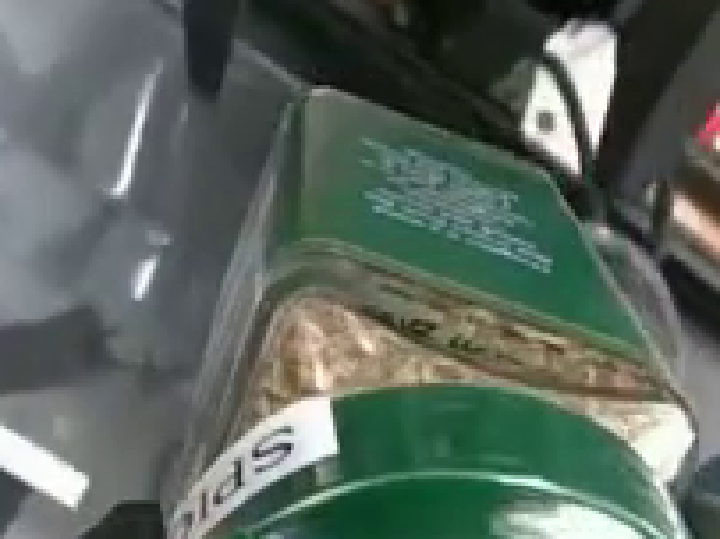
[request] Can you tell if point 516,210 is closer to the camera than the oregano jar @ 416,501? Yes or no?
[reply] No
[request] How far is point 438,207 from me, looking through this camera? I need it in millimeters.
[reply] Approx. 123 mm
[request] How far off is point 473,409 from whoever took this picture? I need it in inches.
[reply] Approx. 3.4 in
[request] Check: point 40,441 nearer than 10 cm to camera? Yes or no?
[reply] No
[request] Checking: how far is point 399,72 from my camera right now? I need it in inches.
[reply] Approx. 17.1 in
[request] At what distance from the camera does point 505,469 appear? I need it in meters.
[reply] Approx. 0.078 m
